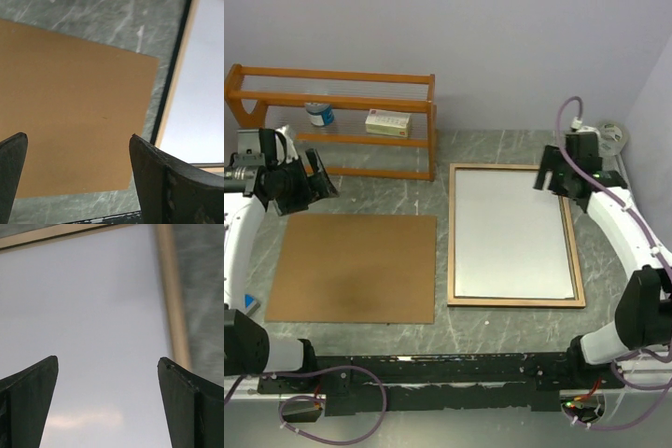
[request] Looking down the gripper's axis, how far ahead of the tips is the brown board at pixel (28, 107)?
Options: 208 millimetres | 100 millimetres | 144 millimetres
[reply] 144 millimetres
[request] Looking at the image, is the brown board at pixel (28, 107) situated on the gripper's left or right?
Options: left | right
[reply] left
